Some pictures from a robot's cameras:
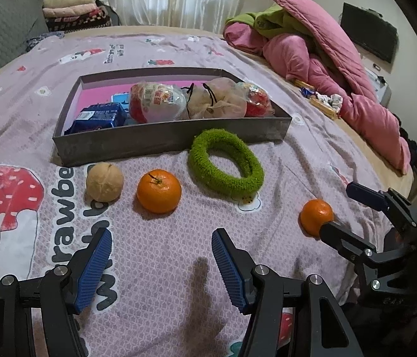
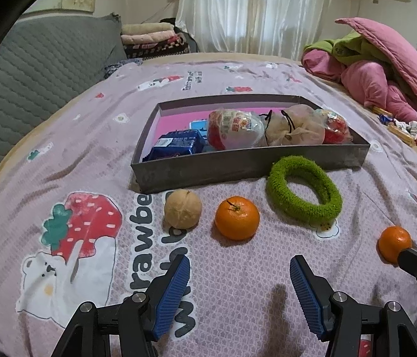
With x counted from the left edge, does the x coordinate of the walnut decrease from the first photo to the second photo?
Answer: no
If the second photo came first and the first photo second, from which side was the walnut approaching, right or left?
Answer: right
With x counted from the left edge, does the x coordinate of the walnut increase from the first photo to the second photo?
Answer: yes
